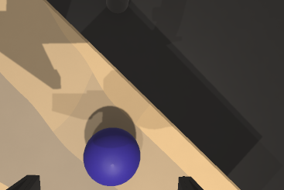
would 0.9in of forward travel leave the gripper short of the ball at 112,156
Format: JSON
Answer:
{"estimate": true}
